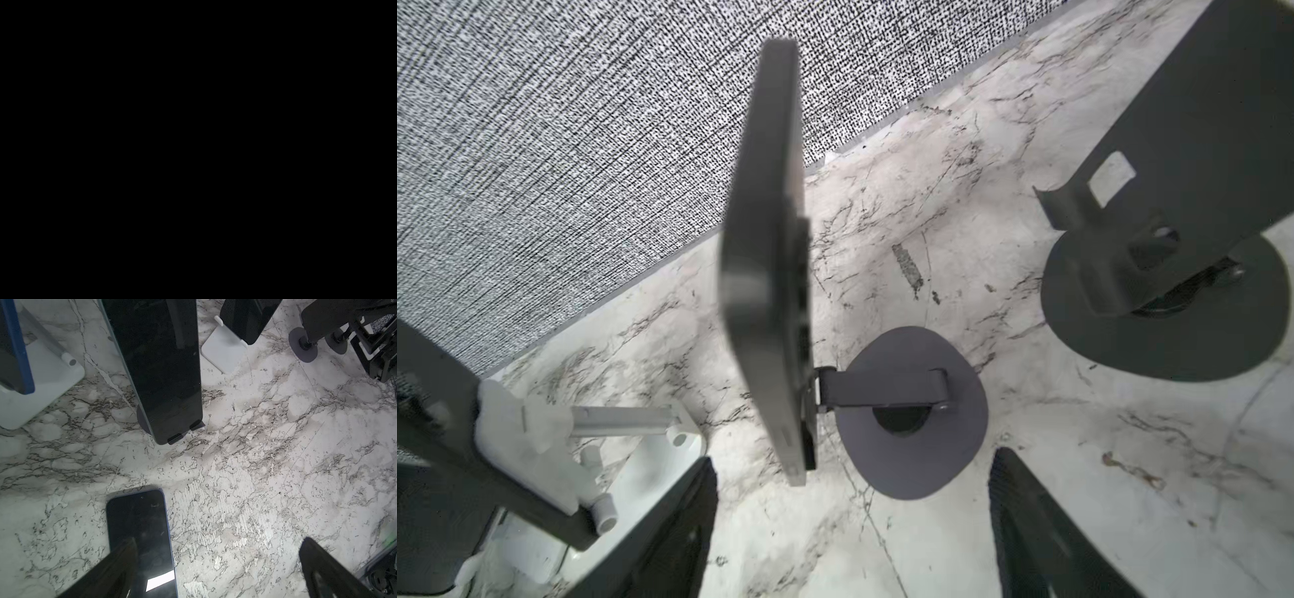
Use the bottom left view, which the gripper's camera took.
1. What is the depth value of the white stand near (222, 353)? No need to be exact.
approx. 308 millimeters
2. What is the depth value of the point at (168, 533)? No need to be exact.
approx. 231 millimeters
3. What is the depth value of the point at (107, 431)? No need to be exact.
approx. 249 millimeters
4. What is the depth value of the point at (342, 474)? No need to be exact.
approx. 333 millimeters
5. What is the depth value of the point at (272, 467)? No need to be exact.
approx. 297 millimeters
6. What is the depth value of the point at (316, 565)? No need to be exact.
approx. 70 millimeters
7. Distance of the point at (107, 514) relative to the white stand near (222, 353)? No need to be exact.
approx. 300 millimeters
